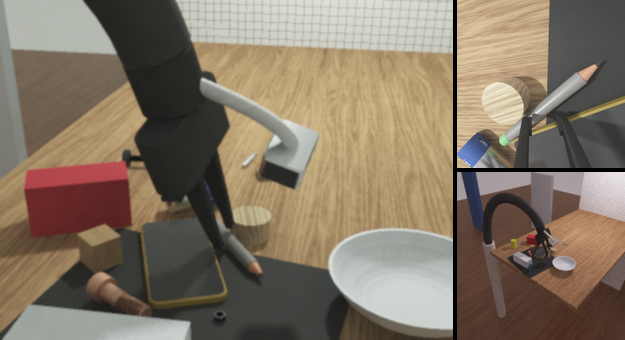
The distance between the lens and the cylinder at x=506, y=100 is 11cm.
The camera is separated from the marker at x=552, y=101 by 11cm.
The range from the camera to the battery at x=483, y=154 is 13cm.
Between the surface at x=466, y=140 and the surface at x=567, y=33, the one more in the foreground is the surface at x=567, y=33.
The vector from the battery at x=483, y=154 to the cylinder at x=506, y=100 has a length of 8cm.
The z-distance from the camera to the surface at x=481, y=115 is 15cm.
